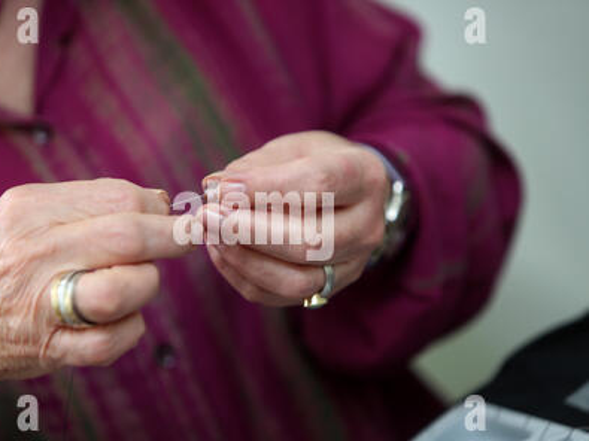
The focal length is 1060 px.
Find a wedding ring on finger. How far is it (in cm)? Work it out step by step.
Location: (67, 300)
Endpoints: (64, 274), (72, 327)
Size in pixels = √((72 - 64)² + (327 - 274)²) = 54 px
True size ≈ 2.0 cm
Depth = focal length · true size / size in pixels = 1060 · 2.0 / 54 = 39.3 cm
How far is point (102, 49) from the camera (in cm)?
55.5
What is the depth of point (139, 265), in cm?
41.9
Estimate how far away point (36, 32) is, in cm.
52.5
